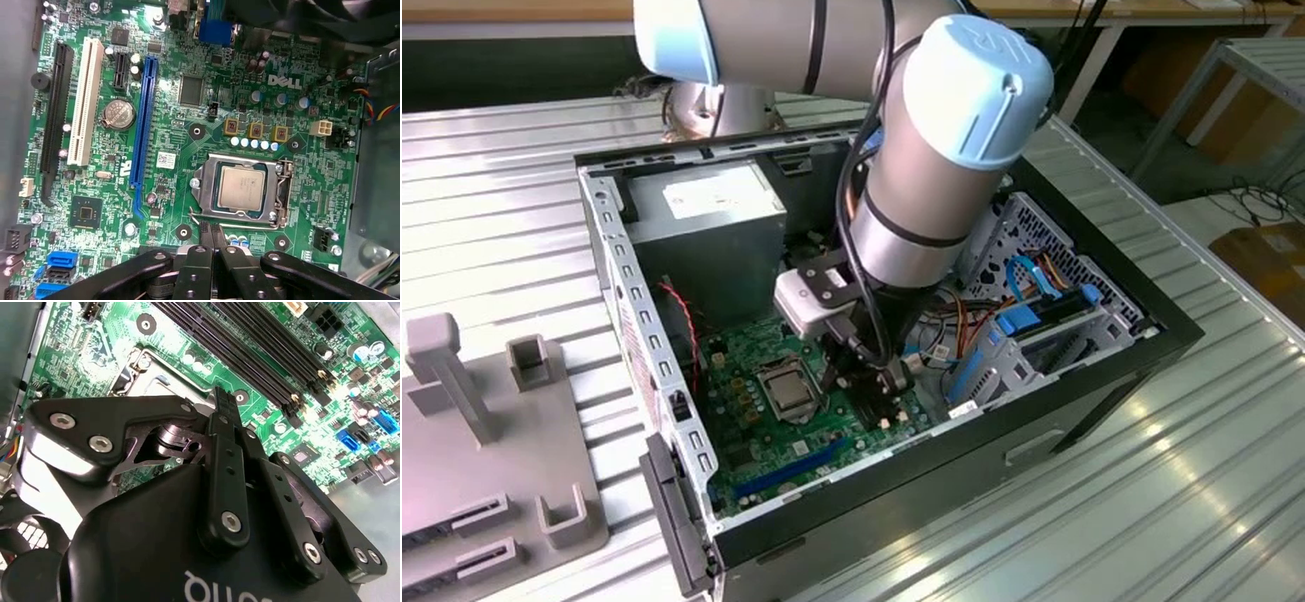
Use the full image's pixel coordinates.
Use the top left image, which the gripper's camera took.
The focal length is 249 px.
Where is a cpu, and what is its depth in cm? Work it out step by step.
Location: (240, 187)
Edges: (220, 185), (263, 191)
Apparent span = sqrt((263 - 220)^2 + (191 - 185)^2) = 43 px
Actual span: about 3.2 cm
Depth = focal length * actual span / apparent span = 249 * 3.2 / 43 = 18.5 cm
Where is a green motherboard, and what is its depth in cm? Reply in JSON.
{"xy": [188, 124], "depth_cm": 18.3}
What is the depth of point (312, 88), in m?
0.19
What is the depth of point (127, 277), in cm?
9.0
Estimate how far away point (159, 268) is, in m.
0.10
